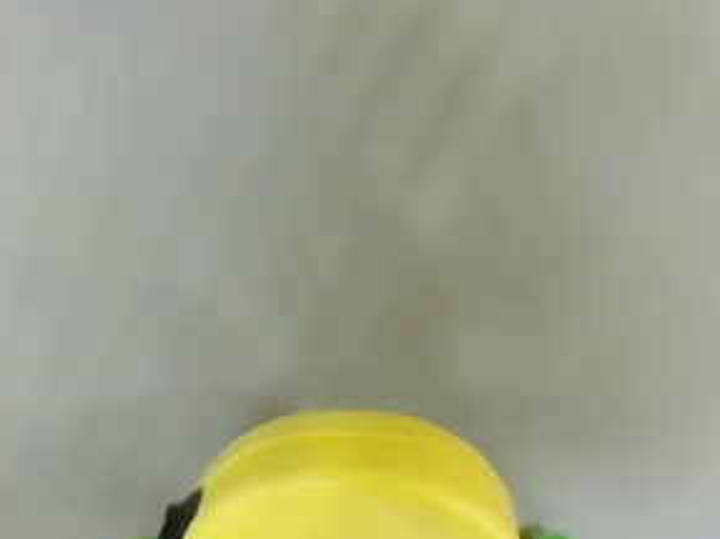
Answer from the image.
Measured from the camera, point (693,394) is 18cm away.
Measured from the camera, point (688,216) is 16cm away.
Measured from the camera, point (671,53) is 15cm away.
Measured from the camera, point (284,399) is 18cm away.
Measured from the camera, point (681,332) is 17cm away.
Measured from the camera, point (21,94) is 15cm away.
